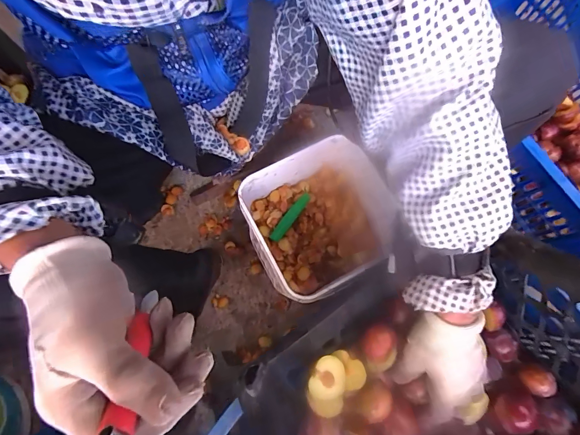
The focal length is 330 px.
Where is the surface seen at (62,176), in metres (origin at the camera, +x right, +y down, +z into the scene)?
(-0.187, -0.034, 0.272)

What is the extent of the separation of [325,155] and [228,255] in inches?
12.05

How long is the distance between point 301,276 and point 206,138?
11.32 inches

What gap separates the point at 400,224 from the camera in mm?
569

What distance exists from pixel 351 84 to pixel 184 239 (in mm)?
518

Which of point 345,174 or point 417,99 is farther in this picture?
point 345,174

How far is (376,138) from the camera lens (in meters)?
0.348

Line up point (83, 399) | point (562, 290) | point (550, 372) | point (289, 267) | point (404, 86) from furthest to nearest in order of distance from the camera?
point (289, 267) > point (550, 372) > point (562, 290) > point (404, 86) > point (83, 399)

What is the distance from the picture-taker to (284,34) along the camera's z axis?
388mm

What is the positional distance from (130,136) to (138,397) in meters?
0.286

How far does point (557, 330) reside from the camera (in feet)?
1.271

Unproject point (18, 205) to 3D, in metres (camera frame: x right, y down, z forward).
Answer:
(-0.174, -0.008, 0.212)

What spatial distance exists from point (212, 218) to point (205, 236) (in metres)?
0.045

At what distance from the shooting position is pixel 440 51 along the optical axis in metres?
0.242

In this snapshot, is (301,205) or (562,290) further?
(301,205)

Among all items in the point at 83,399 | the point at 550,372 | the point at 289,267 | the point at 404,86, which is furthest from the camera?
the point at 289,267

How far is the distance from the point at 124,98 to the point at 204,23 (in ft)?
0.410

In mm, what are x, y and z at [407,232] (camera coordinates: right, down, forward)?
(198, 26, 560)

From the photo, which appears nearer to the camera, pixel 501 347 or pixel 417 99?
pixel 417 99

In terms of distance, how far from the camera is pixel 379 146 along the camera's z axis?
0.348m

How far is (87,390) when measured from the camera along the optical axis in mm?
181

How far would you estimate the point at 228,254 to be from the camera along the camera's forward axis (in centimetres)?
72.8

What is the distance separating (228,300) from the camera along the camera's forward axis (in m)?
0.694
